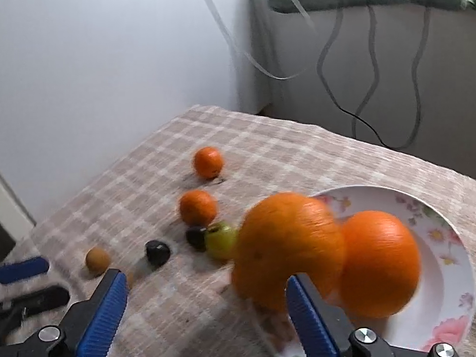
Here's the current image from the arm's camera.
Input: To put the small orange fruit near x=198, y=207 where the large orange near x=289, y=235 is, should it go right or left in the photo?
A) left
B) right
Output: B
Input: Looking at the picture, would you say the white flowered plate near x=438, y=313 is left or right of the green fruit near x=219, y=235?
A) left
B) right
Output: B
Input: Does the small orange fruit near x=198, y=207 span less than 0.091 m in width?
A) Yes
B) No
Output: A
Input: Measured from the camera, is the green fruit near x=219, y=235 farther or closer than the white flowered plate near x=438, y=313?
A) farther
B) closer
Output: A
